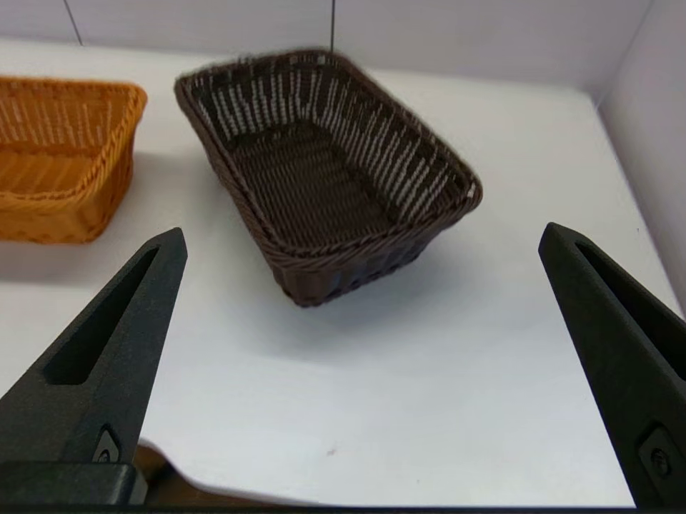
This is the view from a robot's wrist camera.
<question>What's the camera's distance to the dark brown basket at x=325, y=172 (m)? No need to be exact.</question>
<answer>Approximately 0.53m.</answer>
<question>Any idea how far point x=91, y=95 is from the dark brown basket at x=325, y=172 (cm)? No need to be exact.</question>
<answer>Approximately 27cm.</answer>
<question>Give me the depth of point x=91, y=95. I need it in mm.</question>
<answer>Approximately 497mm.</answer>
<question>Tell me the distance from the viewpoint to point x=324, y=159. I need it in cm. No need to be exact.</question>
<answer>Approximately 54cm.</answer>
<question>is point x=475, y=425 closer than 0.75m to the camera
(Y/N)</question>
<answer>Y.</answer>
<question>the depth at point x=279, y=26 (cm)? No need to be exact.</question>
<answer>Approximately 69cm.</answer>
